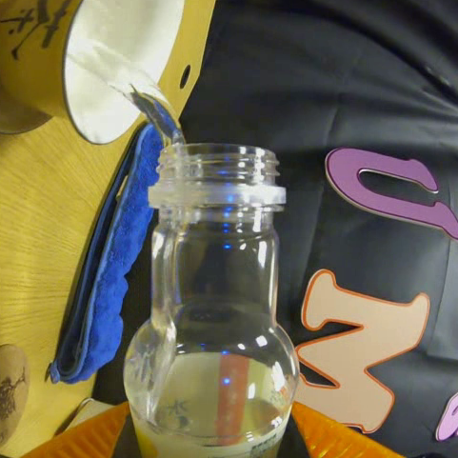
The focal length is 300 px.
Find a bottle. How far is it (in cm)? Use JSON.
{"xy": [211, 366], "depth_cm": 8.6}
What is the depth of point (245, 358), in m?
0.09
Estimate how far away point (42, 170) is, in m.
0.17
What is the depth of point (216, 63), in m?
0.60
